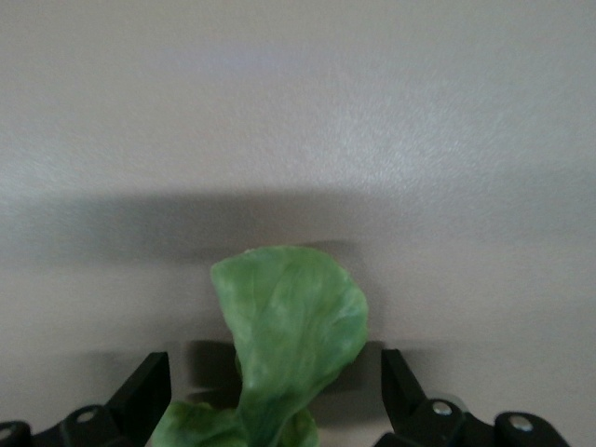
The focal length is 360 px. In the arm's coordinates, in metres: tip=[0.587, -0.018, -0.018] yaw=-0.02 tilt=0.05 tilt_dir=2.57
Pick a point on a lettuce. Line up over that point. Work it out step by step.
Lettuce: at (294, 309)
Where the gripper would land: (276, 356)
Gap right in the image ≈ 0.010 m
Gap up in the image ≈ 0.034 m
Image right, in the arm's axes = (cos(yaw), sin(yaw)) = (cos(-0.02), sin(-0.02)) = (1.000, -0.020)
Image up, in the arm's axes = (-sin(yaw), cos(yaw)) = (0.020, 1.000)
Move = gap right × image right + gap up × image up = 0.010 × (1.000, -0.020) + 0.034 × (0.020, 1.000) = (0.011, 0.034) m
Target = tip + move = (0.587, -0.018) + (0.011, 0.034) = (0.598, 0.016) m
Length of the move = √(0.011² + 0.034²) = 0.036 m
Lined up to begin with (within 0.02 m)? 0.036 ≥ 0.02, so no
